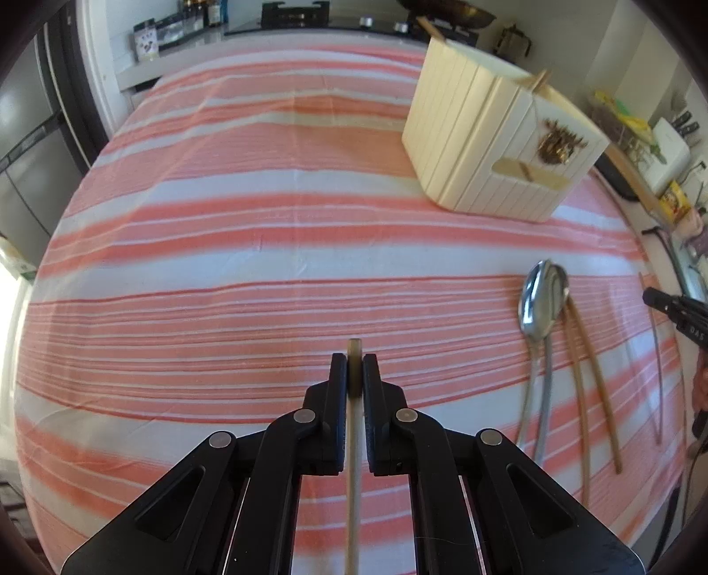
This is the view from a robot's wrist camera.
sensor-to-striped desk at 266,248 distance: 6.9 inches
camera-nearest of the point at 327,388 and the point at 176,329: the point at 327,388
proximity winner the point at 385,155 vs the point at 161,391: the point at 161,391
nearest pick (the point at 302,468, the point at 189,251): the point at 302,468
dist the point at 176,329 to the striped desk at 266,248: 3.1 inches
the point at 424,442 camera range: 2.4 inches
